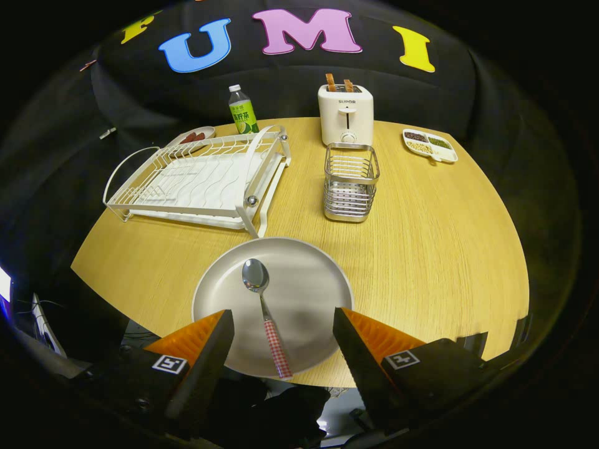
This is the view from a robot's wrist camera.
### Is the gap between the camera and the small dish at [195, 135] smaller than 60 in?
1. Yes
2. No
1

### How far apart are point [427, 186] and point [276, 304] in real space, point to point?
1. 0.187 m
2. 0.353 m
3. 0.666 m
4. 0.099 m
2

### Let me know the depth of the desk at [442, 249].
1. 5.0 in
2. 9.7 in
2

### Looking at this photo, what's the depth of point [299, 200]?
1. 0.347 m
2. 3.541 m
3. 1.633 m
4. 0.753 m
1

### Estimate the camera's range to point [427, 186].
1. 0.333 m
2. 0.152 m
1

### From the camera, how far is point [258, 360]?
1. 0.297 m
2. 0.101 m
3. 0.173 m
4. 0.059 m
3

